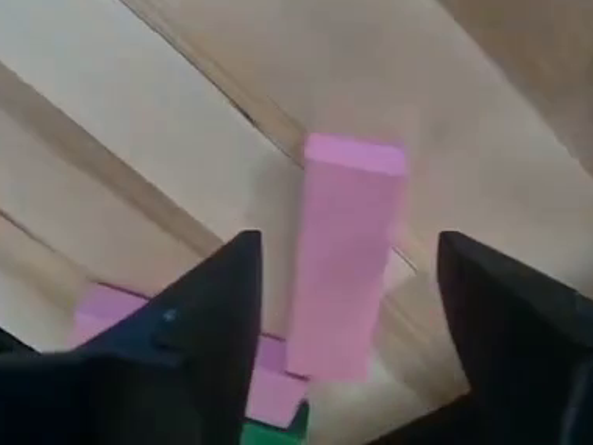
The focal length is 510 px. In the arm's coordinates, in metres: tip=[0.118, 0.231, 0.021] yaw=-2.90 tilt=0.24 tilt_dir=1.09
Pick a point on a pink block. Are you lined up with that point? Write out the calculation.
Pink block: pixel (340, 258)
Where the gripper would land: (368, 200)
Error right in the picture ≈ -0.007 m
Error up in the picture ≈ -0.019 m
Picture right, in the arm's axes = (cos(yaw), sin(yaw)) = (cos(-2.90), sin(-2.90)) = (-0.971, -0.239)
Picture up, in the arm's axes = (-sin(yaw), cos(yaw)) = (0.239, -0.971)
Move = error right × picture right + error up × picture up = -0.007 × (-0.971, -0.239) + (-0.019) × (0.239, -0.971) = (0.002, 0.020) m
Goal = tip + move = (0.118, 0.231) + (0.002, 0.020) = (0.120, 0.251) m
Length of the move = √(0.002² + 0.020²) = 0.02010 m
Lined up (within 0.02 m)? 0.02010 ≥ 0.02, so no
